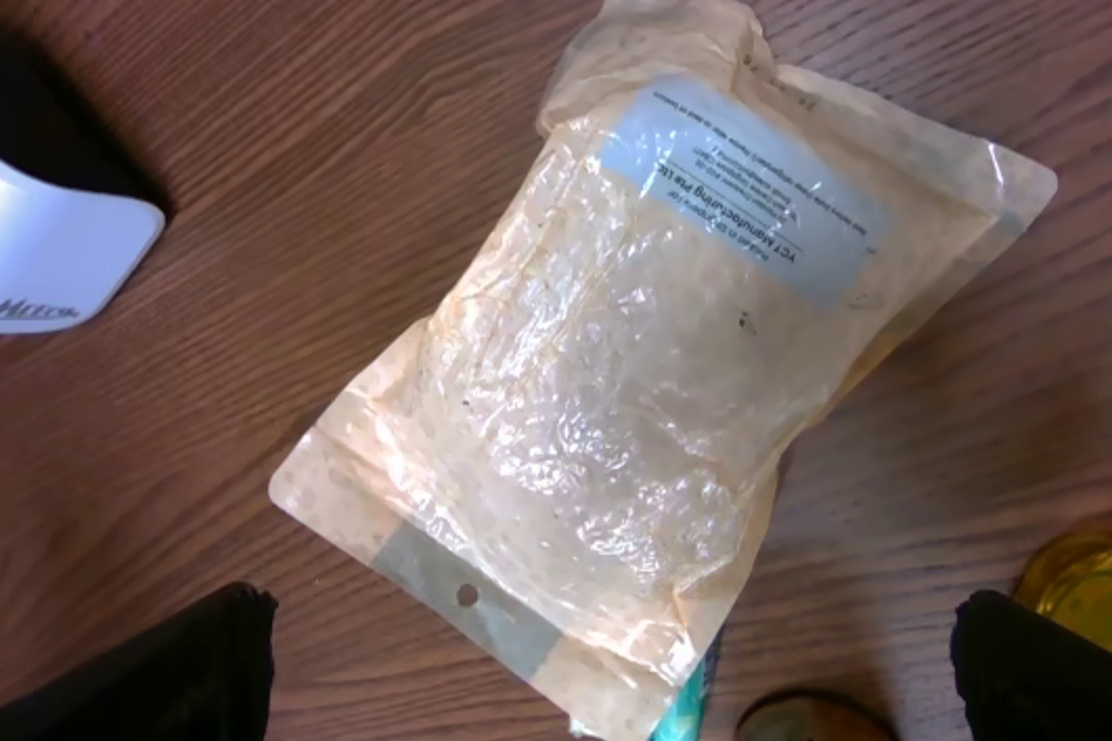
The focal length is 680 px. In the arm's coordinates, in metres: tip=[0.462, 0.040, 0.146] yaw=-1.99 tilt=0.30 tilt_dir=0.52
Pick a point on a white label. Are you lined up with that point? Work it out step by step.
White label: pixel (704, 155)
Spot straight below the gripper: (725, 401)
Gap right in the picture ~ -0.008 m
Gap up in the picture ~ 0.069 m
Picture right, in the arm's axes = (cos(yaw), sin(yaw)) = (cos(-1.99), sin(-1.99)) = (-0.407, -0.913)
Picture up, in the arm's axes = (-sin(yaw), cos(yaw)) = (0.913, -0.407)
Move = gap right * picture right + gap up * picture up = -0.008 * (-0.407, -0.913) + 0.069 * (0.913, -0.407) = (0.066, -0.021) m
Target = tip + move = (0.462, 0.040) + (0.066, -0.021) = (0.528, 0.019) m
Length of the move = sqrt(0.066**2 + (-0.021)**2) = 0.069 m
Lined up (within 0.02 m)? 0.069 >= 0.02, so no
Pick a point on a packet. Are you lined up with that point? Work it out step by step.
Packet: pixel (754, 218)
Spot straight below the gripper: (725, 401)
Gap right in the picture ~ 0.006 m
Gap up in the picture ~ 0.052 m
Picture right, in the arm's axes = (cos(yaw), sin(yaw)) = (cos(-1.99), sin(-1.99)) = (-0.407, -0.913)
Picture up, in the arm's axes = (-sin(yaw), cos(yaw)) = (0.913, -0.407)
Move = gap right * picture right + gap up * picture up = 0.006 * (-0.407, -0.913) + 0.052 * (0.913, -0.407) = (0.045, -0.027) m
Target = tip + move = (0.462, 0.040) + (0.045, -0.027) = (0.507, 0.013) m
Length of the move = sqrt(0.045**2 + (-0.027)**2) = 0.052 m
Lined up (within 0.02 m)? 0.052 >= 0.02, so no
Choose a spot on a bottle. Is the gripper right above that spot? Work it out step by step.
Bottle: pixel (1104, 585)
Spot straight below the gripper: (725, 401)
Gap right in the picture ~ 0.112 m
Gap up in the picture ~ -0.050 m
Picture right, in the arm's axes = (cos(yaw), sin(yaw)) = (cos(-1.99), sin(-1.99)) = (-0.407, -0.913)
Picture up, in the arm's axes = (-sin(yaw), cos(yaw)) = (0.913, -0.407)
Move = gap right * picture right + gap up * picture up = 0.112 * (-0.407, -0.913) + (-0.050) * (0.913, -0.407) = (-0.091, -0.082) m
Target = tip + move = (0.462, 0.040) + (-0.091, -0.082) = (0.371, -0.042) m
Length of the move = sqrt((-0.091)**2 + (-0.082)**2) = 0.122 m
Lined up (within 0.02 m)? 0.122 >= 0.02, so no
